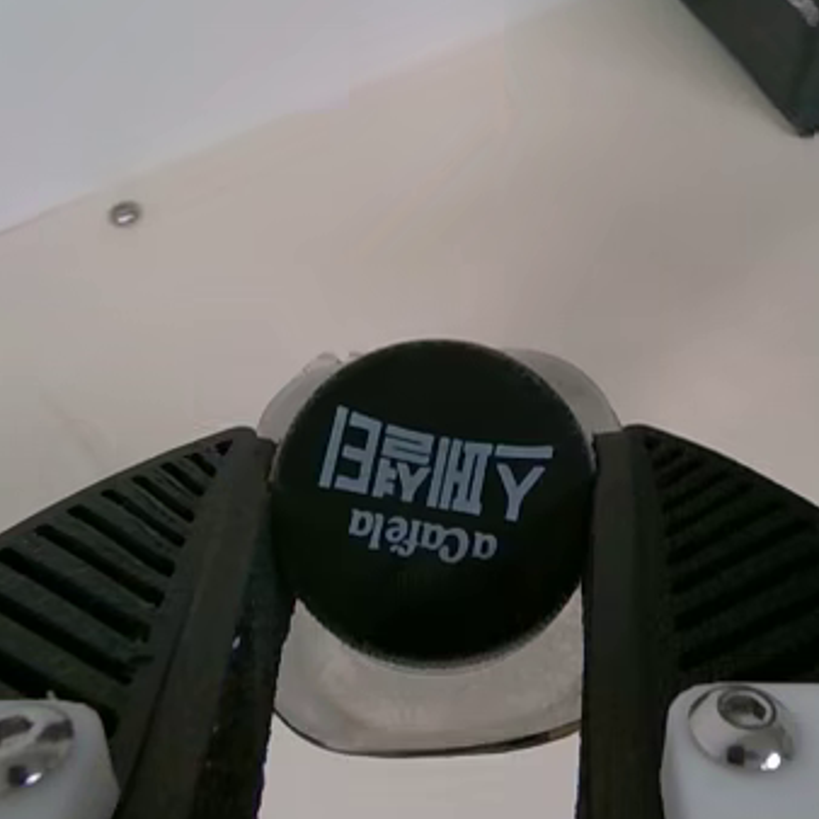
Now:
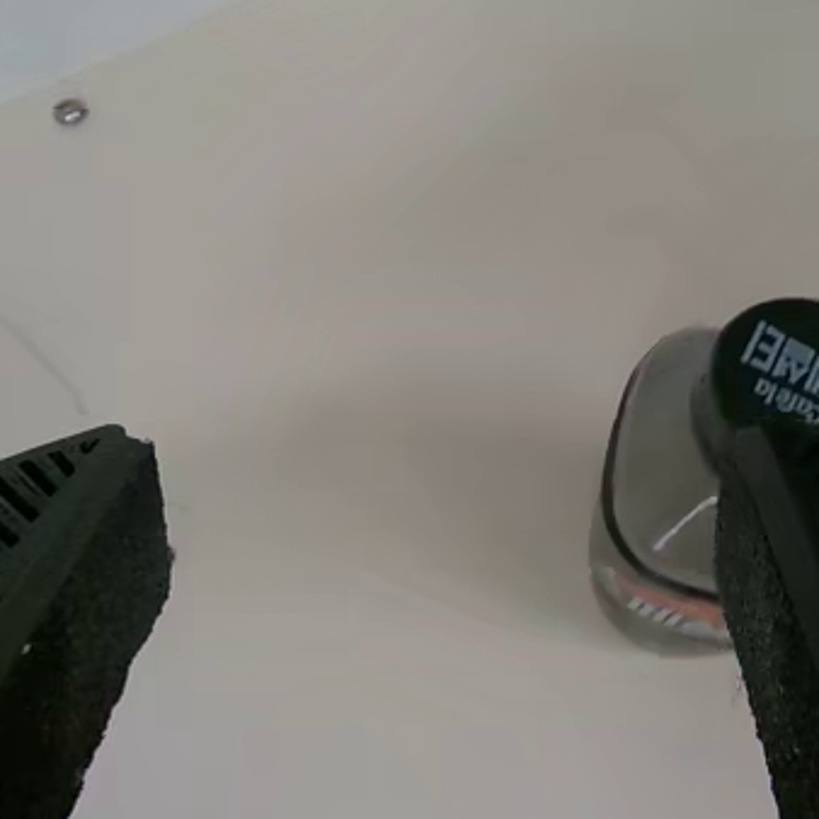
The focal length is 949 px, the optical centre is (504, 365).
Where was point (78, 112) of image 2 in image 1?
[132, 215]
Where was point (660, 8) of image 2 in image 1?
[668, 144]
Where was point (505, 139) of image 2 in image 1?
[518, 262]
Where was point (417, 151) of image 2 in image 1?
[438, 269]
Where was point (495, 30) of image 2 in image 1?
[516, 157]
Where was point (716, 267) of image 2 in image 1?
[705, 395]
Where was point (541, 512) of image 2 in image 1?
hidden
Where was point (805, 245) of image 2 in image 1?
[789, 378]
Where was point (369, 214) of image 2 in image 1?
[390, 327]
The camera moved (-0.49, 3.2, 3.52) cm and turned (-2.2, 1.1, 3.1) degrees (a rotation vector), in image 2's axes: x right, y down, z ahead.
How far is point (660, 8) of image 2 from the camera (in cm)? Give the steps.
Match in image 1: (668, 144)
Lens distortion: small
Without the rotation = (668, 144) rotated by (2.2, -1.1, -3.1) degrees = (638, 98)
Shift in y = 98 - 8 = 90 px
Pixels from centre = 98 - 365 = -267 px
Depth = (focal length * move down - pixels from centre * move ahead) / shift = (949 * 3.2 - (-267) * 3.52) / 90 = (3036.8 - (-939.84)) / 90 = 3976.64 / 90 = 44.2 cm
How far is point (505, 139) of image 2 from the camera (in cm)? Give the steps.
Match in image 1: (518, 262)
Lens distortion: small
Without the rotation = (518, 262) rotated by (2.2, -1.1, -3.1) degrees = (493, 225)
Shift in y = 225 - 139 = 86 px
Pixels from centre = 225 - 365 = -140 px
Depth = (focal length * move down - pixels from centre * move ahead) / shift = (949 * 3.2 - (-140) * 3.52) / 86 = (3036.8 - (-492.8)) / 86 = 3529.6 / 86 = 41.0 cm
